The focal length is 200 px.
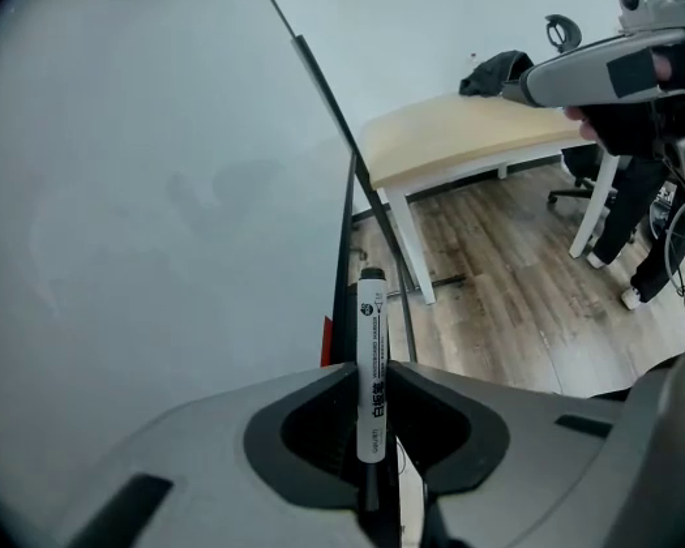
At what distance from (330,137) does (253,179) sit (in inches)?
10.99

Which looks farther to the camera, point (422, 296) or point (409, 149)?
point (422, 296)

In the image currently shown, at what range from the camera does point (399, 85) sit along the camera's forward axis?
88.5 cm

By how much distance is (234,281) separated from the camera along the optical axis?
0.098m

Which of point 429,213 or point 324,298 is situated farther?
point 429,213

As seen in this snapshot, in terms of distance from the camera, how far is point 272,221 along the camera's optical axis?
0.137 m

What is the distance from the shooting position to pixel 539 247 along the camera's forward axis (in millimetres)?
799

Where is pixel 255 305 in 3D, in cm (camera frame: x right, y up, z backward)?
(-4.9, -1.8, -10.7)

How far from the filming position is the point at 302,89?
0.247 m

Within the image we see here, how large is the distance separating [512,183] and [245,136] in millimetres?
1771

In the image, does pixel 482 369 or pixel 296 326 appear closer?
pixel 296 326

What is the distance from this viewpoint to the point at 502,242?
3.061ft

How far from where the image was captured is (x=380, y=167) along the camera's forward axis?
53.0 centimetres

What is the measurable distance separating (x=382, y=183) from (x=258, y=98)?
16.30 inches

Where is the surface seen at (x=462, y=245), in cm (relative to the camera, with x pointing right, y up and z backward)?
(72.1, 16.7, -105.2)

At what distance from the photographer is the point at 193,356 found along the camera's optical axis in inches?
2.70

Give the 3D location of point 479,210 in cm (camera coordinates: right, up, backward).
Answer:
(93.0, 43.2, -112.1)

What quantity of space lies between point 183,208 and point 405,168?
1.702 feet

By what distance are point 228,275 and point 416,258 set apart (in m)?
0.733

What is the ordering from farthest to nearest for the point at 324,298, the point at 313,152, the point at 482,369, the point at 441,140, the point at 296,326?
the point at 482,369 → the point at 441,140 → the point at 313,152 → the point at 324,298 → the point at 296,326

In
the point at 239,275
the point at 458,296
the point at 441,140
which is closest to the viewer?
the point at 239,275

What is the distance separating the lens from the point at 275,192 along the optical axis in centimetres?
14.7

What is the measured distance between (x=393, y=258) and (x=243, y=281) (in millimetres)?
1181
